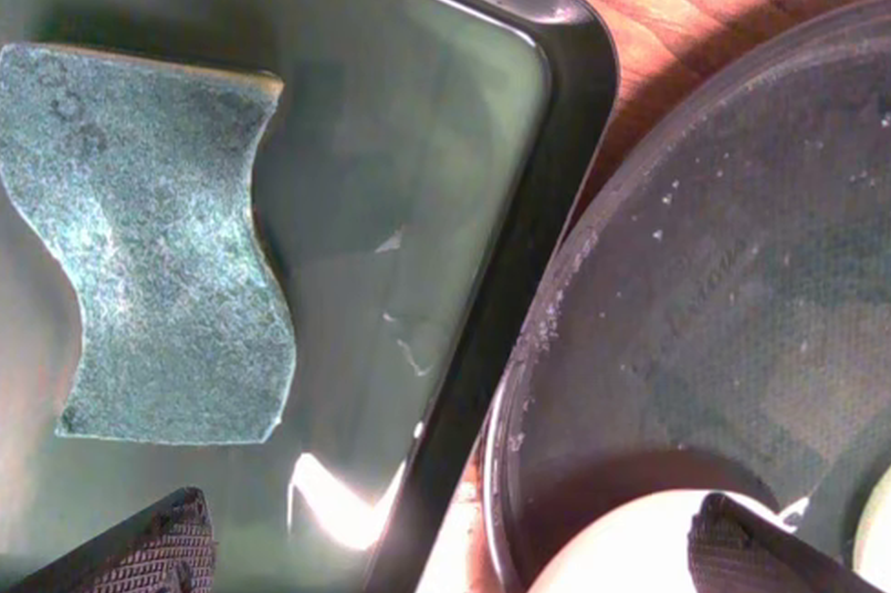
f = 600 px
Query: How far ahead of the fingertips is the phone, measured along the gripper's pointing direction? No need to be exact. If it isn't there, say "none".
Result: none
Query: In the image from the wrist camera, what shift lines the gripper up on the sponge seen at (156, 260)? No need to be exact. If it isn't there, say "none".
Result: Roughly 9 centimetres to the left and 1 centimetre up.
